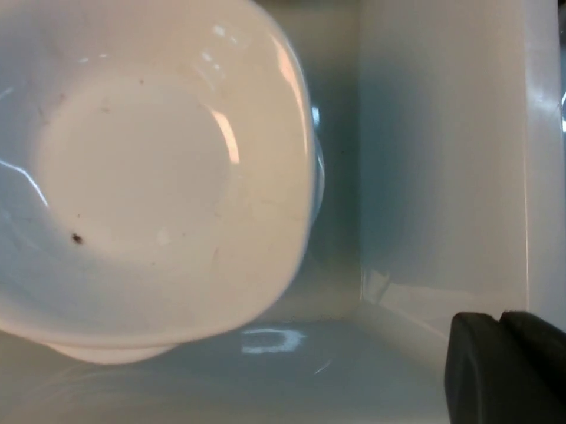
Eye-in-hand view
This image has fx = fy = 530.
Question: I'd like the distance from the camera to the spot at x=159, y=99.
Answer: roughly 19.3 centimetres

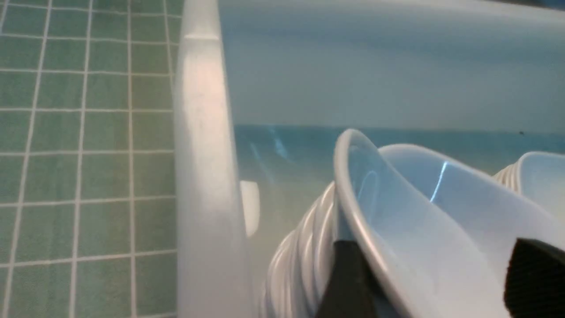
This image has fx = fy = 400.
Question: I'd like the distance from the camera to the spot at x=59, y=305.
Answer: roughly 26.9 centimetres

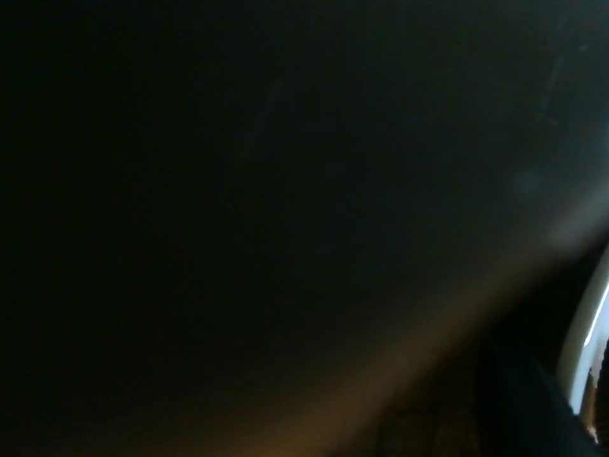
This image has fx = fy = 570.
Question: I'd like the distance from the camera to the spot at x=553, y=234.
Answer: roughly 10.8 centimetres

